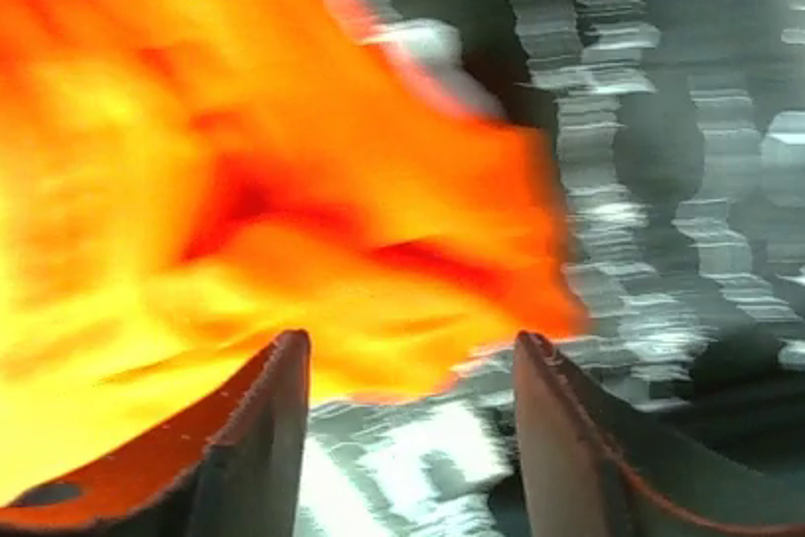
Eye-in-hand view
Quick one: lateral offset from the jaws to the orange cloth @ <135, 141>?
left: 0.075 m
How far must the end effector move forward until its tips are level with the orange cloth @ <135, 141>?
0.075 m
